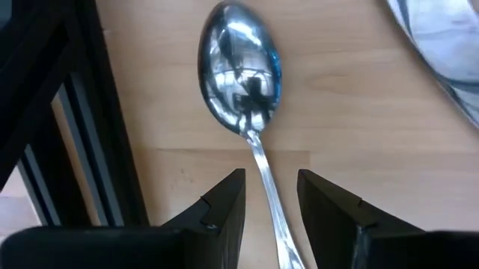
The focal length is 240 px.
(1) gripper axis vs the black frame rail at <90, 112>: inside 4.3 cm?
Solution: No
(2) Relative to the gripper, is the spoon at <239, 71> on the left?
Solution: Yes
(3) How far forward along the gripper's axis does the spoon at <239, 71> sit relative to the gripper's fingertips in centimetres? Roughly is fine.
Solution: Around 2 cm forward.
